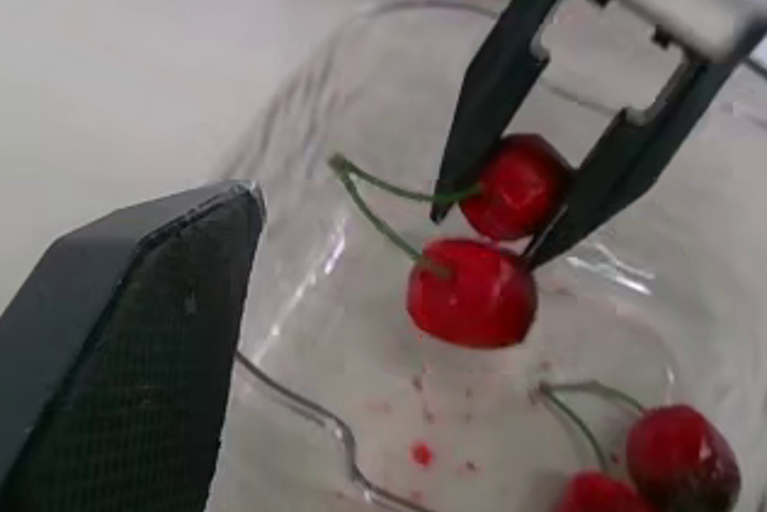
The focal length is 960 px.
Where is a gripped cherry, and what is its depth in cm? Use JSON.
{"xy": [525, 183], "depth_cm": 23.8}
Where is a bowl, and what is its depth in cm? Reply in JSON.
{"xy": [394, 462], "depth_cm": 24.5}
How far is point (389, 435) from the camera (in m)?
0.250
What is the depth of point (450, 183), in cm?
24.3
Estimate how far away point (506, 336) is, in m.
0.248
